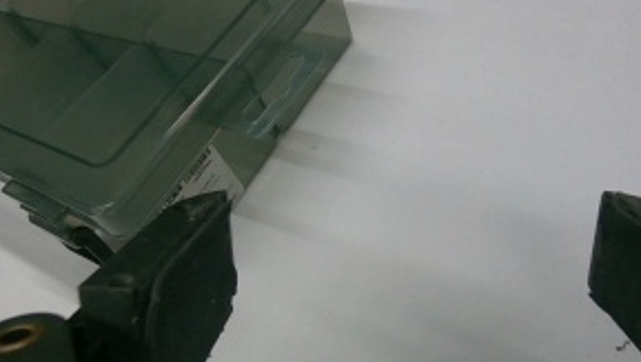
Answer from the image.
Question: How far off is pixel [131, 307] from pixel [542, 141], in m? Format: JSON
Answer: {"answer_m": 0.144}

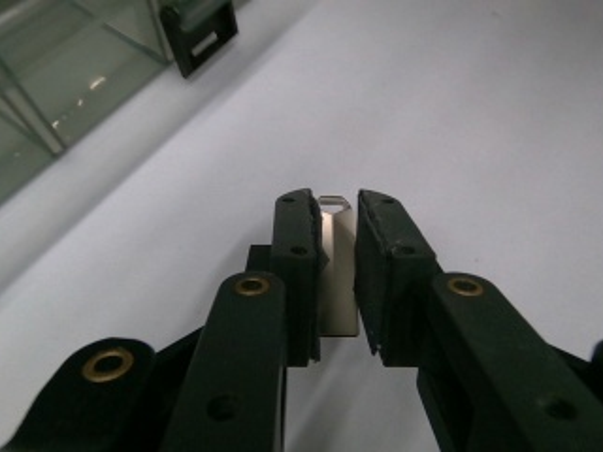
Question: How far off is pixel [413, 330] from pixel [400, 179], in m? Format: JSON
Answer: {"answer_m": 0.067}

